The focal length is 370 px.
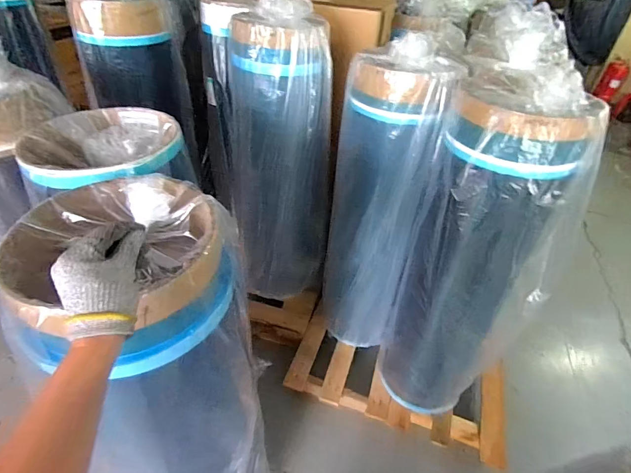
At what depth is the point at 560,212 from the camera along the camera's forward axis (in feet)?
2.77

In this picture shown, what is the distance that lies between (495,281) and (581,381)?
3.962 ft

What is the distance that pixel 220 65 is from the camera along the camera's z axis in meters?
1.50

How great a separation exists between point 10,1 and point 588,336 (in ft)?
10.07

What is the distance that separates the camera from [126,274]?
37.3cm

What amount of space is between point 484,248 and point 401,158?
0.34 meters

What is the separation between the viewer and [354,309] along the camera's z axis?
1475 millimetres

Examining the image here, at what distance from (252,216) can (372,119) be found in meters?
0.66

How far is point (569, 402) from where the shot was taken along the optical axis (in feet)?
5.65

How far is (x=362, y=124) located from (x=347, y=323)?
0.84 metres

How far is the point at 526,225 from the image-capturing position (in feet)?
2.77

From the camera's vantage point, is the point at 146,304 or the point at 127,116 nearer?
the point at 146,304

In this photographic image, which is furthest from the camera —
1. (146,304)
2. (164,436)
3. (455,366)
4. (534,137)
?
(455,366)

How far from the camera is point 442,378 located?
126.7cm

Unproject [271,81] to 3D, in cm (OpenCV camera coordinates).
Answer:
(-13.5, -47.9, 113.8)

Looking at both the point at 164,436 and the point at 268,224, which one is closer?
the point at 164,436

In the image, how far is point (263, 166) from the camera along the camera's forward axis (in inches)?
52.34

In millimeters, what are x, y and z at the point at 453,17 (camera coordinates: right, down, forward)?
(690, -1099, 1850)

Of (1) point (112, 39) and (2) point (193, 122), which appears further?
(2) point (193, 122)

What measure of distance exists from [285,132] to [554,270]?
0.89 meters

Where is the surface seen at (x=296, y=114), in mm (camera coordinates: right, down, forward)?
(-63, -400, 1202)

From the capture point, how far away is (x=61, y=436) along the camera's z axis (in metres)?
0.32

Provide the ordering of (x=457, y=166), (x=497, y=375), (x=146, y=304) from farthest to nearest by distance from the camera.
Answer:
(x=497, y=375), (x=457, y=166), (x=146, y=304)
